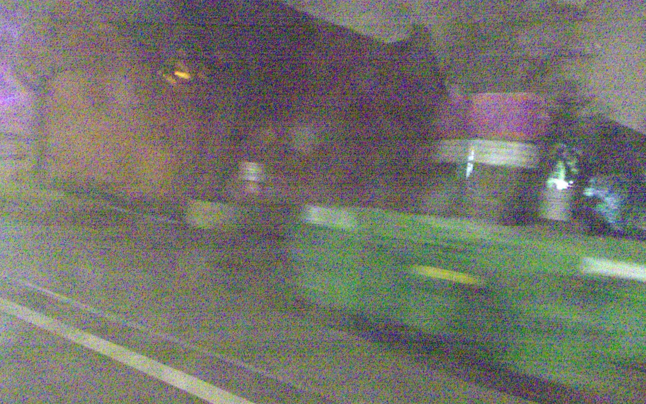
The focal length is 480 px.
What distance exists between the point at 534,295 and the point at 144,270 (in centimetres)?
646

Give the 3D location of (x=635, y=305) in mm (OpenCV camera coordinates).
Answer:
(3103, 987, 4756)

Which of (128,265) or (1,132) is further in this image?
(1,132)

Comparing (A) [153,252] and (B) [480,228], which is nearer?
(B) [480,228]

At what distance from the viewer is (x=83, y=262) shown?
8259 millimetres

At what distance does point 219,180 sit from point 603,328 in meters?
19.4

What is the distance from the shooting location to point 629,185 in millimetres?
59592

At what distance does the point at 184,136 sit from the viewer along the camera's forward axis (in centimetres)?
2644

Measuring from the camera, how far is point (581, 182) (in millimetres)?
58133

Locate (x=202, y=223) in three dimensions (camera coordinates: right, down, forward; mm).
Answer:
(-4171, 720, 16340)

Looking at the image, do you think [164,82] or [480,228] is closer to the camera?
[480,228]

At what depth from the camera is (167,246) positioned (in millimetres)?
11557

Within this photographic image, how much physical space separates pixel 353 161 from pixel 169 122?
1267 cm

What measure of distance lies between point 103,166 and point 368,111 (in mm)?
17591

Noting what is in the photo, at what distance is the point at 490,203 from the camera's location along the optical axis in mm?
7057

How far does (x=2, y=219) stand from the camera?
1153cm

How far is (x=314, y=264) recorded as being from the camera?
570 cm

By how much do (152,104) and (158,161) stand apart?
13.4 feet

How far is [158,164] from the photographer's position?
25742mm

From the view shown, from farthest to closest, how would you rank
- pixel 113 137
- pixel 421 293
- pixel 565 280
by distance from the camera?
pixel 113 137, pixel 421 293, pixel 565 280

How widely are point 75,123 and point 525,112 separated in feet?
75.1

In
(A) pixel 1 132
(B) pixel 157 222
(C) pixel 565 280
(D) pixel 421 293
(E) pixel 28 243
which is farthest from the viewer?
(A) pixel 1 132

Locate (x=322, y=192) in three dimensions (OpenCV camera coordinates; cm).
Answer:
(-1, -61, 3176)
